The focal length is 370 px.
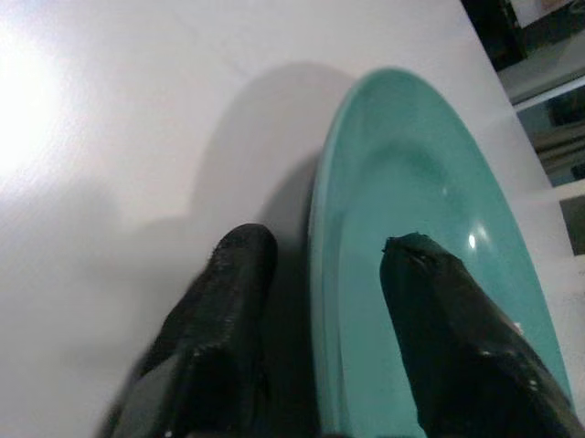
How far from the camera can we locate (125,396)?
7.7 centimetres

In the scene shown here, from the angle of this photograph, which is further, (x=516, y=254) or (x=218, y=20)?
(x=516, y=254)

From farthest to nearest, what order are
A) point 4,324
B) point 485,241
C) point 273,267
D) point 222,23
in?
point 485,241, point 222,23, point 273,267, point 4,324

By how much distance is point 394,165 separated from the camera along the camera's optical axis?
6.40 inches

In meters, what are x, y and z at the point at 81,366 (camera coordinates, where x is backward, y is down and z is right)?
(-0.073, 0.029, -0.042)

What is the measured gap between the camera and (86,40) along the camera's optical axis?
0.09 m

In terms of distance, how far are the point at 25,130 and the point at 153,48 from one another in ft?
0.14

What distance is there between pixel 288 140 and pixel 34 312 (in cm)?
9.1

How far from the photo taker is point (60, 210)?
7.7 centimetres

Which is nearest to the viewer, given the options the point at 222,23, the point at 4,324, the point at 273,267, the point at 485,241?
the point at 4,324

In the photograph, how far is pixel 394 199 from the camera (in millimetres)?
161

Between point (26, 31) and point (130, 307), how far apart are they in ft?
0.21

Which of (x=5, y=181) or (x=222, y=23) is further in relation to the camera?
(x=222, y=23)

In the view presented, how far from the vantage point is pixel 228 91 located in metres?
0.12

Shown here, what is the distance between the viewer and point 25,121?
0.08 meters

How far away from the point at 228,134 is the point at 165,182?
0.03 meters

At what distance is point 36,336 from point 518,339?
8.6 centimetres

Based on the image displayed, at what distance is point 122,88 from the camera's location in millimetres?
93

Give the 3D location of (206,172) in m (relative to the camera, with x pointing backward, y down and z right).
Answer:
(-0.104, -0.013, -0.025)

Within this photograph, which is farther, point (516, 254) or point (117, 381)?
point (516, 254)

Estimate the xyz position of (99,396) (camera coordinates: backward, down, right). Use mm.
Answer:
(-73, 35, -39)

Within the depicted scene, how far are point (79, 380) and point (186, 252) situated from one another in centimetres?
3.5

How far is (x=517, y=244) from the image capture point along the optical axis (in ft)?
0.72
